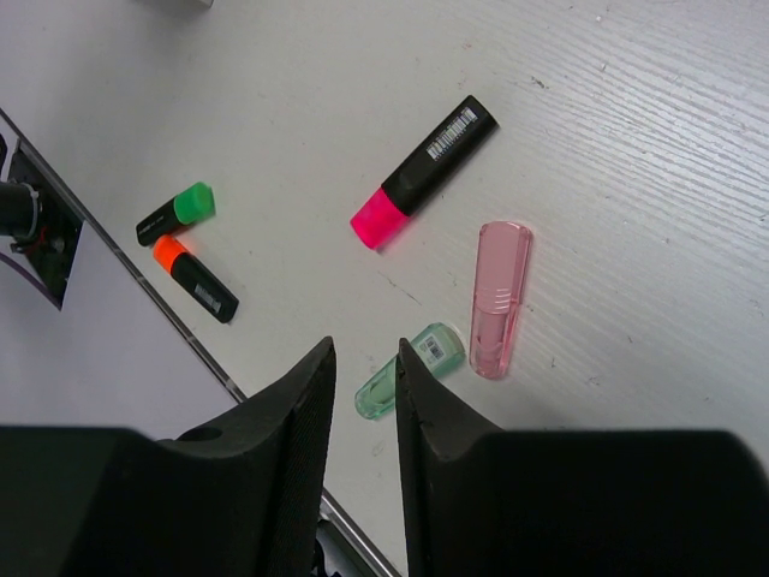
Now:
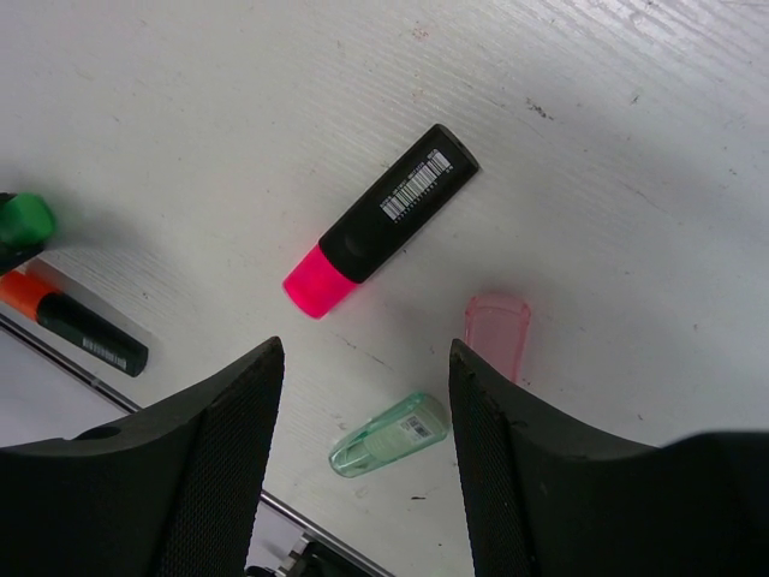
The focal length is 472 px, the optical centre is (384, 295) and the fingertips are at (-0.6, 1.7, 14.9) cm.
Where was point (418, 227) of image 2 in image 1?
[453, 172]
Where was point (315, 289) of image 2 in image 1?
[374, 221]
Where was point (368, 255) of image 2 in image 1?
[414, 188]
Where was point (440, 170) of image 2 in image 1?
[468, 120]
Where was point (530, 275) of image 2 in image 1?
[533, 207]
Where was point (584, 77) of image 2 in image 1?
[568, 58]
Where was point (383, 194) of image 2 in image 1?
[429, 141]
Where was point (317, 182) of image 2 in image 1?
[389, 150]
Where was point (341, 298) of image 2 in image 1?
[392, 229]
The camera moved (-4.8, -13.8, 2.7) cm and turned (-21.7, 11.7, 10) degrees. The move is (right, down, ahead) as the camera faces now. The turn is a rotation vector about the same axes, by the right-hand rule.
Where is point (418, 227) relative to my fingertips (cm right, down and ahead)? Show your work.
Match in image 1: (453, 172)
Lens distortion: small
Corrected for the turn = (453, 172) rotated by (21.7, -11.7, -10) degrees = (315, -54)
Parallax in y = -54 - 227 = -281 px
Pixels from centre = -54 - 295 = -349 px
Depth = (focal length × move down - pixels from centre × move ahead) / parallax = (472 × (-13.8) - (-349) × 2.7) / (-281) = (-6513.6 - (-942.3)) / (-281) = -5571.3 / (-281) = 19.8 cm
Right of the camera = (x - centre x) × depth / focal length = (418 - 384) × 19.8 / 472 = 1.4 cm
Down from the camera = (y - centre y) × depth / focal length = (227 - 295) × 19.8 / 472 = -2.9 cm
From the fingertips = (right, down, depth) - fingertips = (1.4, -2.9, 19.8) - (-0.6, 1.7, 14.9) = (2.0, -4.6, 4.9) cm
Between the fingers? no
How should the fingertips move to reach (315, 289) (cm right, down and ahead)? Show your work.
Match in image 1: (374, 221)
Lens distortion: small
Corrected for the turn = (374, 221) rotated by (21.7, -11.7, -10) degrees = (233, 23)
Parallax in y = 23 - 289 = -266 px
Pixels from centre = 23 - 295 = -272 px
Depth = (focal length × move down - pixels from centre × move ahead) / parallax = (472 × (-13.8) - (-272) × 2.7) / (-266) = (-6513.6 - (-734.4)) / (-266) = -5779.2 / (-266) = 21.7 cm
Right of the camera = (x - centre x) × depth / focal length = (315 - 384) × 21.7 / 472 = -3.2 cm
Down from the camera = (y - centre y) × depth / focal length = (289 - 295) × 21.7 / 472 = -0.3 cm
From the fingertips = (right, down, depth) - fingertips = (-3.2, -0.3, 21.7) - (-0.6, 1.7, 14.9) = (-2.6, -2.0, 6.8) cm
Between the fingers? no
